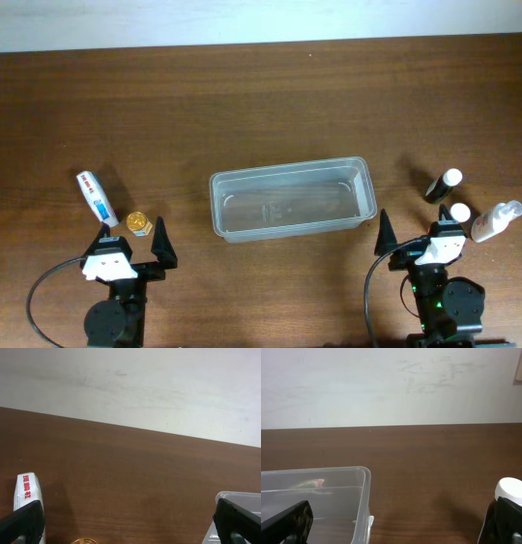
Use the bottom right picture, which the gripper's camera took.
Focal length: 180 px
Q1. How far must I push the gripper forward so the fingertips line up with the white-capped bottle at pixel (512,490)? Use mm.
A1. 75 millimetres along the approach axis.

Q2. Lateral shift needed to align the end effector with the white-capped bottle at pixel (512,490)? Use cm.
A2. Should be 12.0 centimetres right.

